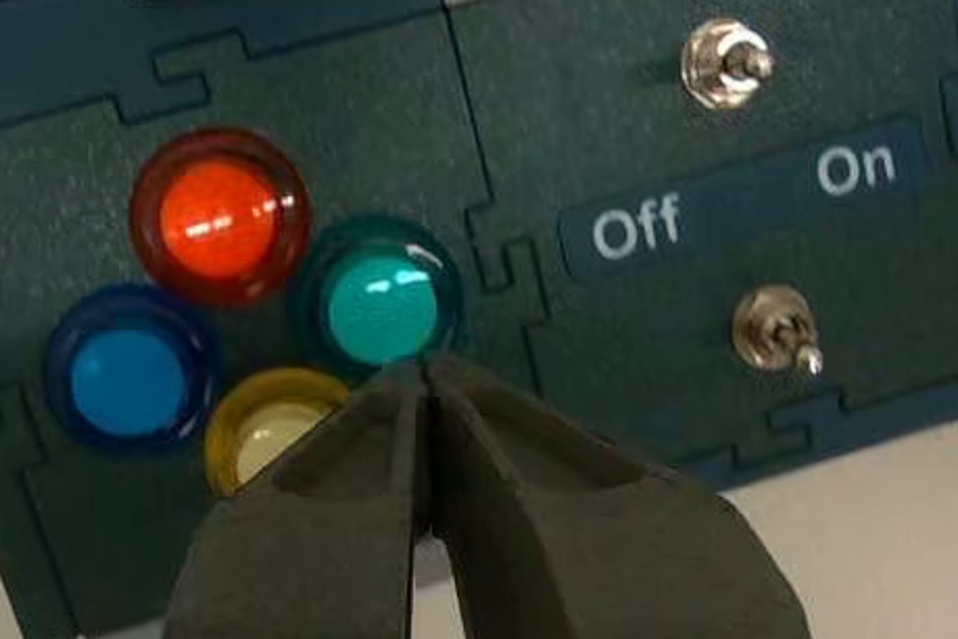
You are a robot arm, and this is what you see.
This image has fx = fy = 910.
Input: the blue button at (x=128, y=374) how wide
(in cm)
Output: About 2.0 cm across.
Input: How far does the camera sit from the blue button at (x=128, y=374)? (in cm)
Output: Depth: 16.0 cm.
Input: Report the point-to-point distance between the green button at (x=380, y=293) and the blue button at (x=128, y=374). (in cm)
Output: Roughly 4.7 cm.
